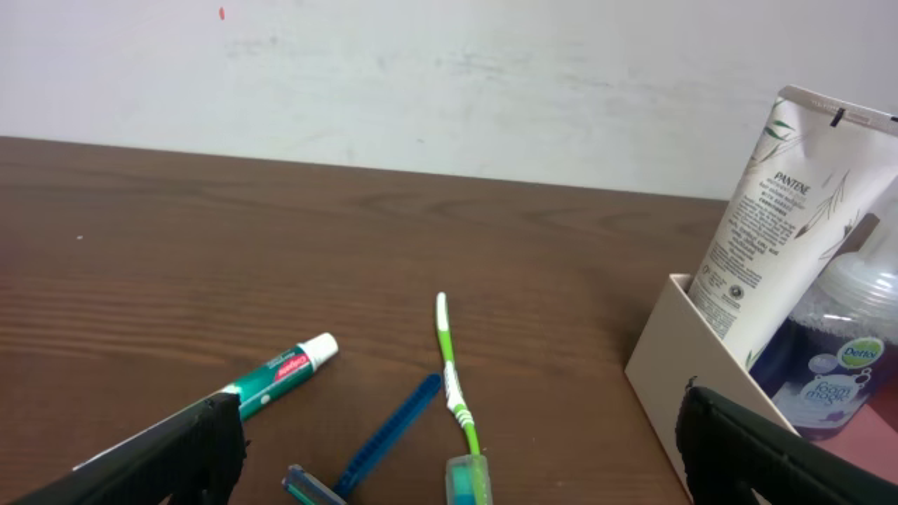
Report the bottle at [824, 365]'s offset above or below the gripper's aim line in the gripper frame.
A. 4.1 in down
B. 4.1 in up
A

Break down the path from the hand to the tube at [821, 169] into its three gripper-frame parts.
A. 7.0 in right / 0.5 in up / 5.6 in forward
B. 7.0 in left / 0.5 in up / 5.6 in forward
A

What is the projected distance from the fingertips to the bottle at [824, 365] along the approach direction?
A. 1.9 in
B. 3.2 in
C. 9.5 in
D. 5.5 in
D

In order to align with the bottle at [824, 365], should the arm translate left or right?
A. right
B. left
A

